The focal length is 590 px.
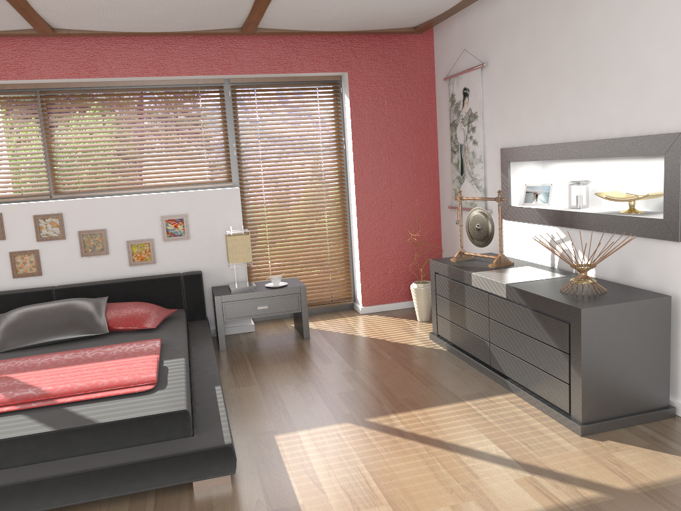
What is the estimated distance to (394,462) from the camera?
2630mm

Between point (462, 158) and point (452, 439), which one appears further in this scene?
point (462, 158)

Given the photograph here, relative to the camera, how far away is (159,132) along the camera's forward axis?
15.9 feet

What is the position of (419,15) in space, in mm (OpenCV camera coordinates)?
(570, -1720, 4230)

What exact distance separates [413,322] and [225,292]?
1.56 meters

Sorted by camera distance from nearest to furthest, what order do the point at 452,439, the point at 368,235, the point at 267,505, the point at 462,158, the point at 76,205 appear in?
the point at 267,505 < the point at 452,439 < the point at 76,205 < the point at 462,158 < the point at 368,235

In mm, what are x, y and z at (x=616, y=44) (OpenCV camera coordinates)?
(1438, -1095, 3068)

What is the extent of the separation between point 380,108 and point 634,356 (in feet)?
10.1

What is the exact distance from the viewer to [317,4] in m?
3.74

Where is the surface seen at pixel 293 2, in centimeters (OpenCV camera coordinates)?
(-30, -159, 372)

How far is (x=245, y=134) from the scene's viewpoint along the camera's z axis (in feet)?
16.4

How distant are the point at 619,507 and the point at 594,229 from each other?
1.64 metres

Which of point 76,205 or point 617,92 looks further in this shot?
point 76,205

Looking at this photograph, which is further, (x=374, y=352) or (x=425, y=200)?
(x=425, y=200)

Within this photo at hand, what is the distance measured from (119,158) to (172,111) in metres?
0.57

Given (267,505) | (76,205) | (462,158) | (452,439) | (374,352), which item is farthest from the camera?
(462,158)

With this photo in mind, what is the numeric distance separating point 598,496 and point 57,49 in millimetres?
4496

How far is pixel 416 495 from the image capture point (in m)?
2.36

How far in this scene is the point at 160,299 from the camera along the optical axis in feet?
14.9

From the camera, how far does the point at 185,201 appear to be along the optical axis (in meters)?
4.68

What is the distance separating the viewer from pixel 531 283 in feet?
10.7

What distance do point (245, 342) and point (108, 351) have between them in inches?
53.2

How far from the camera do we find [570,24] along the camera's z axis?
3.40 meters
